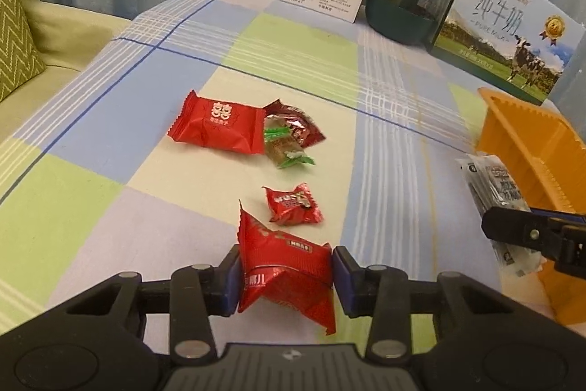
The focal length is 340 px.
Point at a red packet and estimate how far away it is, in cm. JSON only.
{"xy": [205, 122], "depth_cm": 23.1}
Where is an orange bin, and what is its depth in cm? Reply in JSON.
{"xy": [556, 171], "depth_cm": 35.8}
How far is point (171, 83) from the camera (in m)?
0.29
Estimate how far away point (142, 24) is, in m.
0.35
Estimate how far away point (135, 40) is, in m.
0.33
